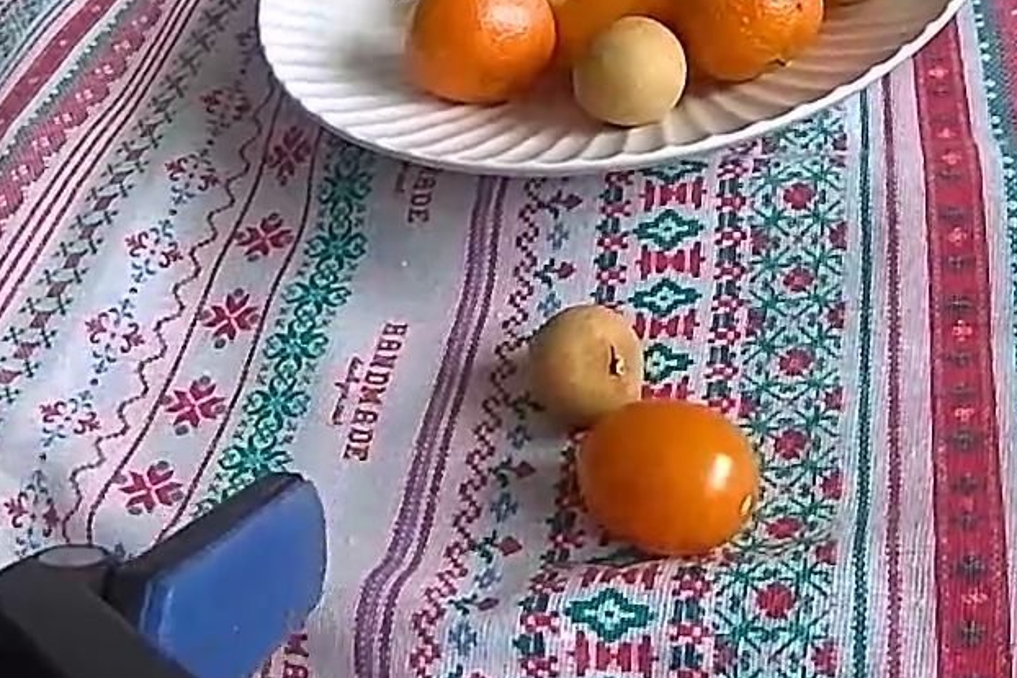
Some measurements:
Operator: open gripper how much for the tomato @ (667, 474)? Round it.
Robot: 4 cm.
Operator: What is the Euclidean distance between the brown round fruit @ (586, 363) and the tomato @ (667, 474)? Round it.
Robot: 4 cm.
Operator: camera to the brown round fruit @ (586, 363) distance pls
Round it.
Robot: 25 cm.
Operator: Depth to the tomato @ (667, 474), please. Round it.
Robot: 23 cm.
